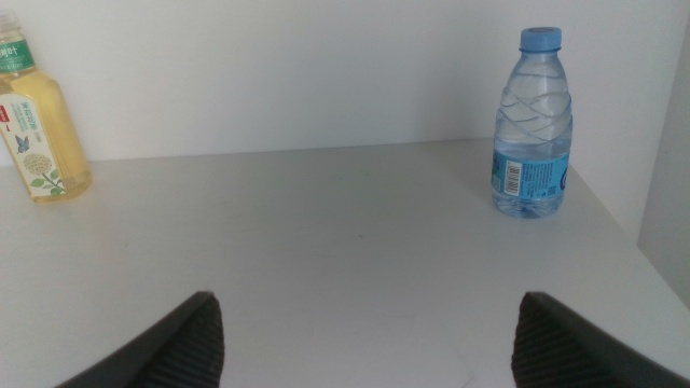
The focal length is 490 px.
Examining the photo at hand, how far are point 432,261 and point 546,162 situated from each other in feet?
0.414

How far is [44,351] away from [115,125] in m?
0.369

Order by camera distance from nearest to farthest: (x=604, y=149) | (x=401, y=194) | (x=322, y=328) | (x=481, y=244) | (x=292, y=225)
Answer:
(x=322, y=328), (x=481, y=244), (x=292, y=225), (x=401, y=194), (x=604, y=149)

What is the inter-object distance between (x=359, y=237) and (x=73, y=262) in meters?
0.266

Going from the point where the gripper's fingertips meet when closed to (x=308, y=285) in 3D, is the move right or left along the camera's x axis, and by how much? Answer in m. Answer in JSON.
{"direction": "left", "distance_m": 0.031}

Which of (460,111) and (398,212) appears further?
(460,111)

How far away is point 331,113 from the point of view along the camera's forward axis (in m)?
0.627

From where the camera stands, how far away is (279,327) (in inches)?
13.84

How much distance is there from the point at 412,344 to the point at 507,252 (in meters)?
0.136

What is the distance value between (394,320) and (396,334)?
0.015 meters

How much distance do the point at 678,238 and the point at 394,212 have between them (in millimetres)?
392

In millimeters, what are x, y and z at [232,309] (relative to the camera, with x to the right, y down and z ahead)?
(-81, 87, 373)

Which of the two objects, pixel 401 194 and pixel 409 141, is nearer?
pixel 401 194

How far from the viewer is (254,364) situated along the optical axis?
32.2cm

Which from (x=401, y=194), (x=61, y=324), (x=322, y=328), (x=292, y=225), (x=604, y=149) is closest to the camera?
(x=322, y=328)

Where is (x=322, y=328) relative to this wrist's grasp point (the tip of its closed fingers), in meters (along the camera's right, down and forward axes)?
(-0.018, 0.062, 0.229)

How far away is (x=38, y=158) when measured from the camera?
554 millimetres

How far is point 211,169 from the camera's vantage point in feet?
2.045

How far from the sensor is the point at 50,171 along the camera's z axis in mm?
564

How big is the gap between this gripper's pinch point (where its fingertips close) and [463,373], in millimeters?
211

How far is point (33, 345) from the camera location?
0.357 metres

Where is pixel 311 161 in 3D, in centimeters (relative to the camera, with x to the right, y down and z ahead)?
(-3.4, -4.5, 62.3)

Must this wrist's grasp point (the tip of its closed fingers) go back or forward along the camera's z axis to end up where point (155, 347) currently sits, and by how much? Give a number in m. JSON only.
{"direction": "back", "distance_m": 0.031}

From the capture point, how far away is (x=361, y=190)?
538 mm

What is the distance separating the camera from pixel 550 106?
399mm

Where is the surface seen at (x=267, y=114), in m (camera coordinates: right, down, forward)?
(-0.090, -0.106, 0.630)

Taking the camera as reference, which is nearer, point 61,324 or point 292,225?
point 61,324
